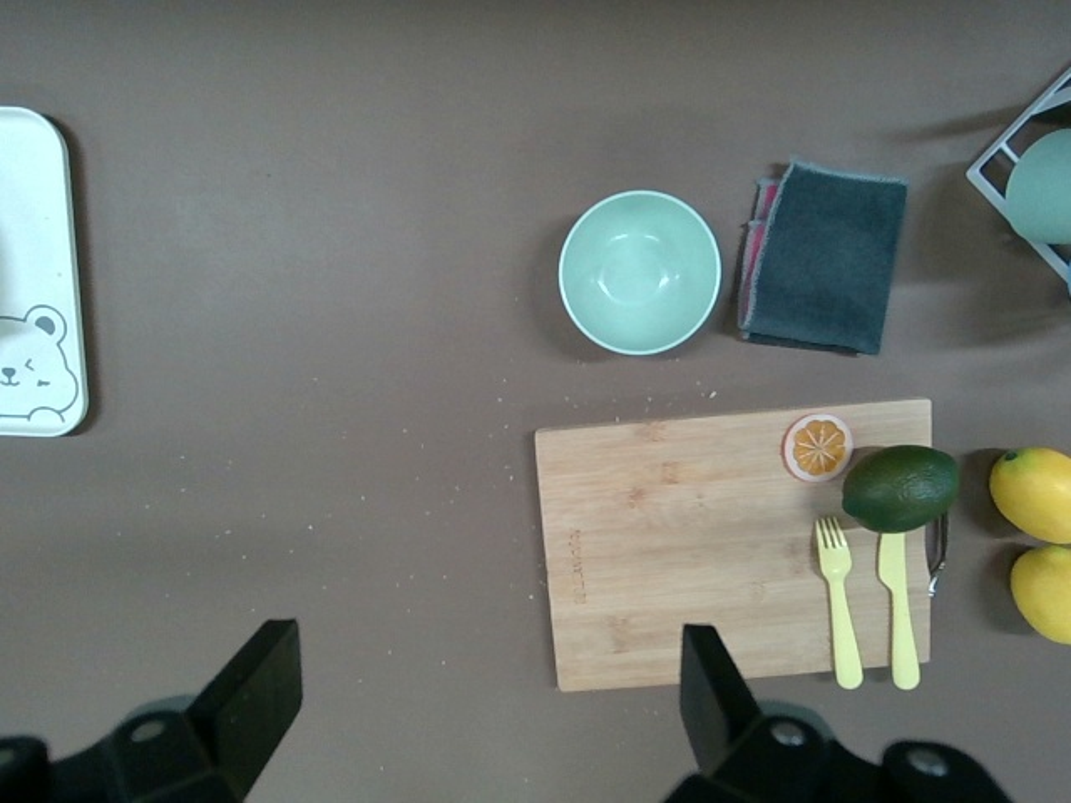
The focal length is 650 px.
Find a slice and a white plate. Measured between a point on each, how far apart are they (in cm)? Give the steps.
Slice: at (815, 447), depth: about 53.1 cm
White plate: at (42, 350), depth: about 54.6 cm
Offset in the image plane: about 65.6 cm
Depth offset = 54.6 - 53.1 = 1.5 cm
Distance = sqrt(offset in the image plane^2 + depth offset^2) = sqrt(65.6^2 + 1.5^2) = 65.6 cm
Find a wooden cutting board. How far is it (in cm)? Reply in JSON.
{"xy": [678, 522], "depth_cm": 54.7}
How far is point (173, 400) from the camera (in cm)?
55.5
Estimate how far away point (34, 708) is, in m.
0.601
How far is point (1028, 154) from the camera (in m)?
0.456
